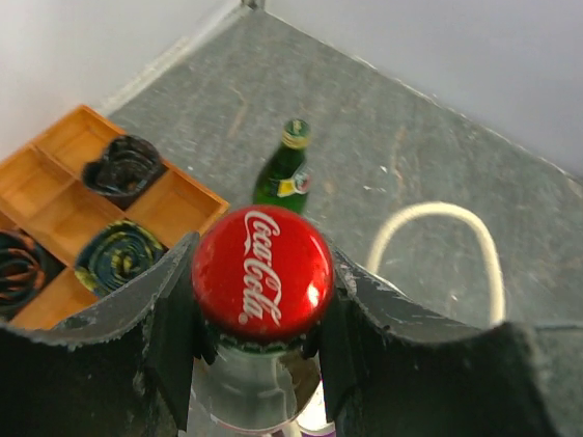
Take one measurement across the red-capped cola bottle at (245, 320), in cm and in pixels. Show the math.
Actual span ≈ 2.2 cm
Endpoints: (203, 320), (320, 320)
Span in the image = 320 - 203 = 117 px
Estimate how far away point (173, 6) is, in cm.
64.7
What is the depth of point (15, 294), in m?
0.411
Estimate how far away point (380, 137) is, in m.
0.648
